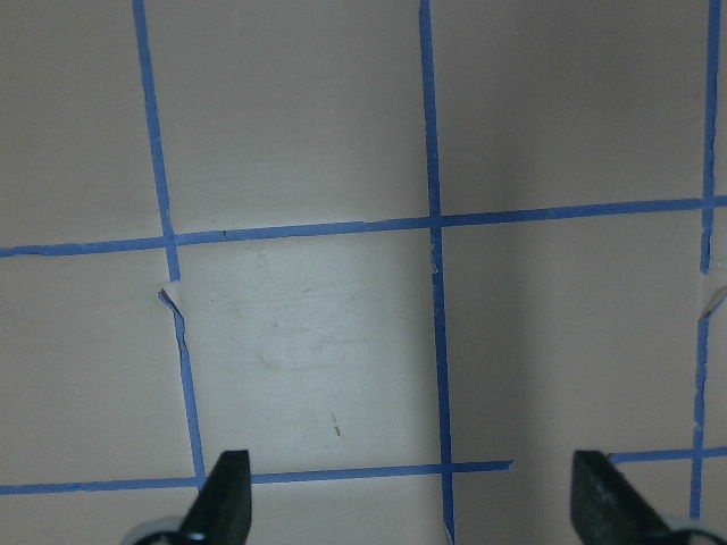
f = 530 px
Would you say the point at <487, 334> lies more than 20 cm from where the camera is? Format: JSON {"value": true}
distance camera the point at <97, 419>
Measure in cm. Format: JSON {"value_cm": 51.2}
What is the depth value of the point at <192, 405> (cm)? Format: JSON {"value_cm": 50.9}
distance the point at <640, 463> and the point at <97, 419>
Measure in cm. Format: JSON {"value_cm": 53.2}
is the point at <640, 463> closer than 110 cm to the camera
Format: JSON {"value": true}
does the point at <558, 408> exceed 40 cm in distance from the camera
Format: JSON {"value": true}
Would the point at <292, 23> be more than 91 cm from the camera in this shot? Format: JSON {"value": false}
